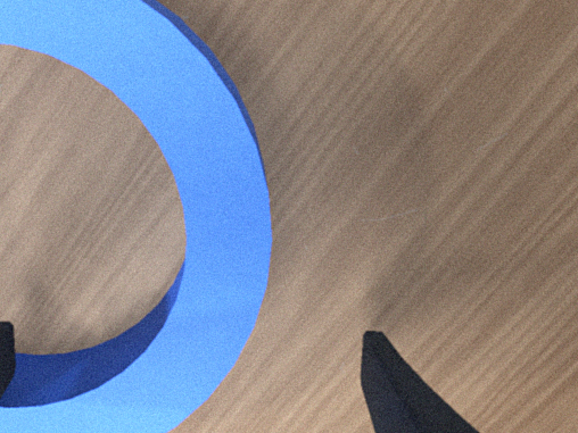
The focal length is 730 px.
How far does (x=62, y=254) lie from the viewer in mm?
167

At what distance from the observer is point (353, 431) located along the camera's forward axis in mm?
185

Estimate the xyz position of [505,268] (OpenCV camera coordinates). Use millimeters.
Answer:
(50, 12, 175)

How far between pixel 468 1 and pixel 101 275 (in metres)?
0.101

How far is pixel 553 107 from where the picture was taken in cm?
16.4

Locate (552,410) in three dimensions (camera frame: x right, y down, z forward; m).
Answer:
(0.064, 0.047, 0.186)

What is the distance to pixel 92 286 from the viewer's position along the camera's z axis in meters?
0.170

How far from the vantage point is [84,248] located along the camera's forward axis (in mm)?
167

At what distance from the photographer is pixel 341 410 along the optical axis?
7.21 inches

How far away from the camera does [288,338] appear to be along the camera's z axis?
176 millimetres

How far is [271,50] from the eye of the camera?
0.157 metres

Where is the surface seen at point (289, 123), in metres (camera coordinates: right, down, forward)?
(0.000, -0.021, 0.161)

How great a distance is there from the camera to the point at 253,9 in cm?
15.4

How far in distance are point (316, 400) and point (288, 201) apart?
5.1 cm
